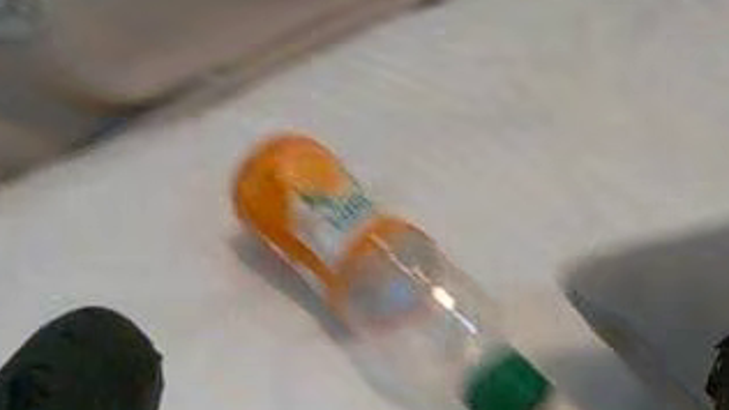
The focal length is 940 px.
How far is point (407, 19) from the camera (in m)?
0.745
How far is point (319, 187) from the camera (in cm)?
41.6
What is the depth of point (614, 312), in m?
0.361
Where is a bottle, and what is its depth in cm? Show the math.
Pixel: (421, 321)
Opposite edges: (349, 330), (435, 247)
Size in the image = sqrt((435 - 349)^2 + (330 - 247)^2) = 120 px
True size: about 5.3 cm
Distance = focal length * true size / size in the image = 940 * 5.3 / 120 = 41.5 cm
